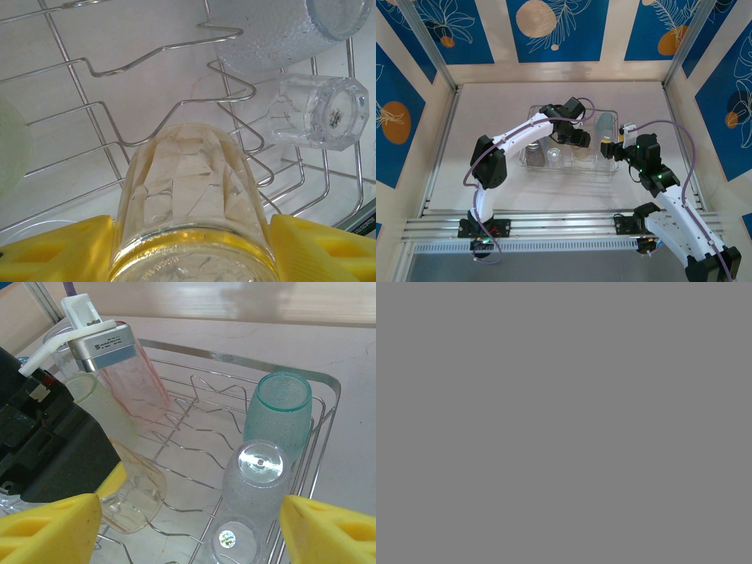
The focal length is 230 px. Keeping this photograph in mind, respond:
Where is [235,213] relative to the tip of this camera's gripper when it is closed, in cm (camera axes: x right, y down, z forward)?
(1.5, -1.0, -1.4)

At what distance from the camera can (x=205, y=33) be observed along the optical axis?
0.665 ft

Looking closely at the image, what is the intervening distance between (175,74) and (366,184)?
1.057ft

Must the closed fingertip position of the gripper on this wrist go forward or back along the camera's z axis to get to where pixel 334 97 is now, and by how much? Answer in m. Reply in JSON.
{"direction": "forward", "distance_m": 0.051}

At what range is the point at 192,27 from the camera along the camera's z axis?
0.20 m

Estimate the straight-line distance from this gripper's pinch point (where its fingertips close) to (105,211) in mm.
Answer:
136

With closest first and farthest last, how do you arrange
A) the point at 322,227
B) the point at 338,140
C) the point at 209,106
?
1. the point at 322,227
2. the point at 338,140
3. the point at 209,106

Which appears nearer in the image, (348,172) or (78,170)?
(78,170)

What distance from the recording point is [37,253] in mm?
70

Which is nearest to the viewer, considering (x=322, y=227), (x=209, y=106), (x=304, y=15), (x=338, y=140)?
(x=322, y=227)

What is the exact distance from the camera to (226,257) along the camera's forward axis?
0.231ft

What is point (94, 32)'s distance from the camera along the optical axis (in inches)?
6.78

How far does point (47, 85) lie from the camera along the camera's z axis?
0.17 m

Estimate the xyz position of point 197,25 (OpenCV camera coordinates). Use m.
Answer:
(0.008, -0.098, 0.196)

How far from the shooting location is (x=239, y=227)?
0.246 ft

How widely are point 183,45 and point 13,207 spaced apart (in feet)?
0.62

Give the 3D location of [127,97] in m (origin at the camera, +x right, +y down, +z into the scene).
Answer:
(-0.050, -0.035, 0.191)

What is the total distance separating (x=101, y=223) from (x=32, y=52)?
14.4cm

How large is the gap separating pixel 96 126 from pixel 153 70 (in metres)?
0.07

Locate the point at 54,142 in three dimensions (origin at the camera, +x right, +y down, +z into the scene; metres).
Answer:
(-0.103, 0.001, 0.178)

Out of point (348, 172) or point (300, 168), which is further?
point (348, 172)

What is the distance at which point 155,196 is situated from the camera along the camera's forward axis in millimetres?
85

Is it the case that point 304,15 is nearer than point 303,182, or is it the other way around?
point 304,15

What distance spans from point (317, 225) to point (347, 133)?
0.343 feet

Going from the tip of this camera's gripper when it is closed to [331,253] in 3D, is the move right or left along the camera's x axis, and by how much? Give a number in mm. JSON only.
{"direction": "right", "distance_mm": 42}

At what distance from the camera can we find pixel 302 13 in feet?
0.39
